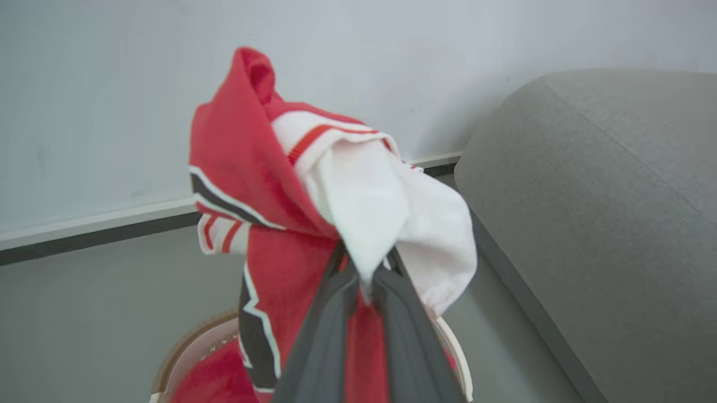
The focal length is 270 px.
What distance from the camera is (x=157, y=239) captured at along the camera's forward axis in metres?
0.492

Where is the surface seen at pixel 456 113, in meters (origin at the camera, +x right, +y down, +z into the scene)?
(0.204, -0.210, 0.569)

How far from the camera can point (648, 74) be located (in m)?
0.390

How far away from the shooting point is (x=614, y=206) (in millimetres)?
311

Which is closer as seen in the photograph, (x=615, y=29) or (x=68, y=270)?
(x=68, y=270)

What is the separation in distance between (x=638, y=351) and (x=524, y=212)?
0.697 ft

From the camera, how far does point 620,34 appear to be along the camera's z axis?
1.806 ft

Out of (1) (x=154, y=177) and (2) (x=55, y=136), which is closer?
(2) (x=55, y=136)

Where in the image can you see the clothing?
[241,168]

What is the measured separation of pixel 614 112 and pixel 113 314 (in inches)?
30.17

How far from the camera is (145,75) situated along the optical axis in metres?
0.307

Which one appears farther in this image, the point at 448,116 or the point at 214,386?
the point at 448,116

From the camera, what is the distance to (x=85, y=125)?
0.319 m

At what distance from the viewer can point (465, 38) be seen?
43.4cm

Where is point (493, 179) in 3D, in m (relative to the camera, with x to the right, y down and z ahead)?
(0.225, -0.056, 0.457)

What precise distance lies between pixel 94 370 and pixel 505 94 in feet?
2.834

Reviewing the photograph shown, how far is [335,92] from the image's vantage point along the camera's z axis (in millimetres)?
423

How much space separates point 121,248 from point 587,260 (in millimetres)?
727
